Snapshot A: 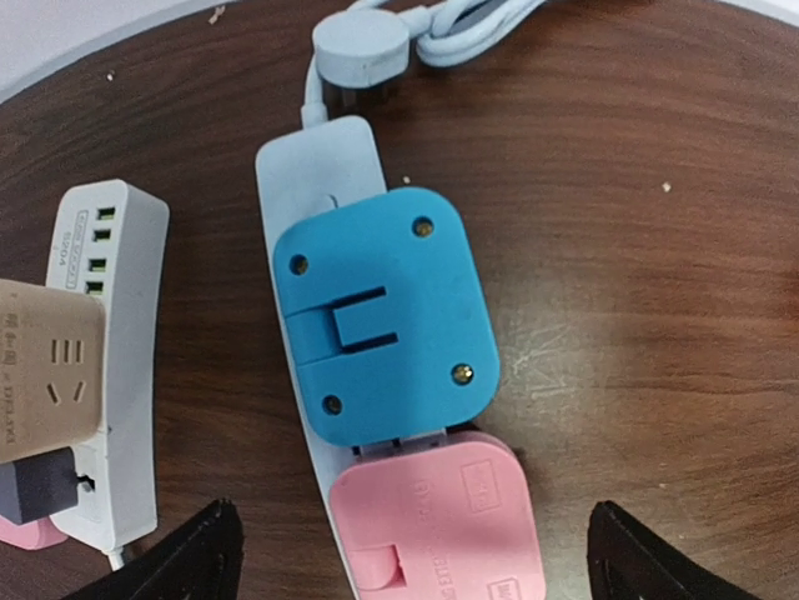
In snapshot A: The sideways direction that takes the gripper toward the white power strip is left.
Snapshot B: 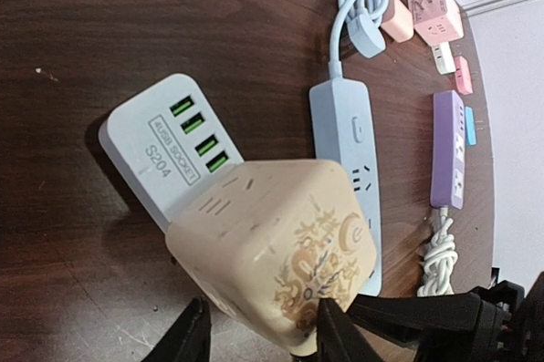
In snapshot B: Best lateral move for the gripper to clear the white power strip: right.
